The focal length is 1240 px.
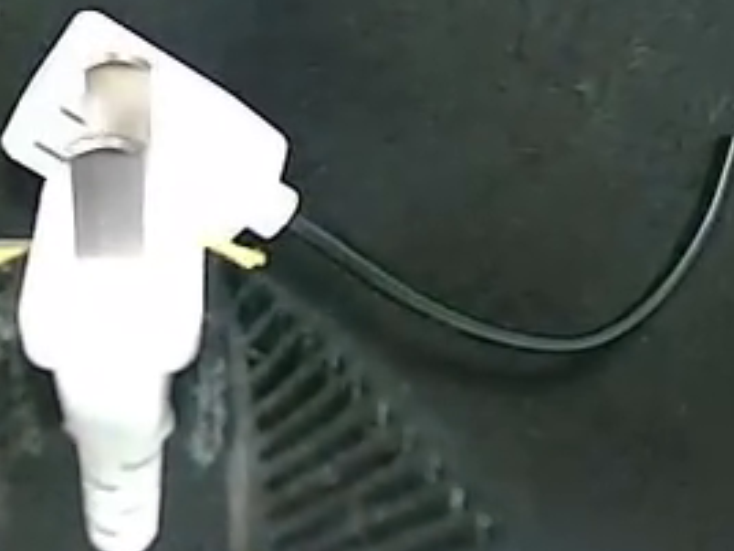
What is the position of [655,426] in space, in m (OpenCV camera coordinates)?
(0.061, 0.031, 0.287)

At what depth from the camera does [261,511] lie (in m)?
0.097

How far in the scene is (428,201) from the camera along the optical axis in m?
0.266

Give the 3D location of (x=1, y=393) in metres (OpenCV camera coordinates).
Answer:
(-0.031, 0.010, 0.105)

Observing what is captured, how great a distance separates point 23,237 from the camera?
0.807 ft

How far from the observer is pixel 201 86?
233 mm

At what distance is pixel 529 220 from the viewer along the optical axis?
27.2cm

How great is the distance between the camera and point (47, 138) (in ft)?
0.752

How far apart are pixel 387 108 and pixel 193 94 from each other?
47 mm

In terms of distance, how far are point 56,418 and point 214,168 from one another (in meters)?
0.123

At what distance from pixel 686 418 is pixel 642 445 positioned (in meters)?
0.011

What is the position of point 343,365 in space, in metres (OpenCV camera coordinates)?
(-0.002, 0.008, 0.111)

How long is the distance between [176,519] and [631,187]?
119 millimetres

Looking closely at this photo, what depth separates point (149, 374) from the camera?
0.105 metres

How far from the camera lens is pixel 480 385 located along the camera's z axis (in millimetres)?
276

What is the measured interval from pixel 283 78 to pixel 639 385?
0.102 metres

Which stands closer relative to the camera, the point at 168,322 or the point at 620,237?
the point at 168,322

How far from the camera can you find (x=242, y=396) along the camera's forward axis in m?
0.108

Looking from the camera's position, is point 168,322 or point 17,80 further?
point 17,80
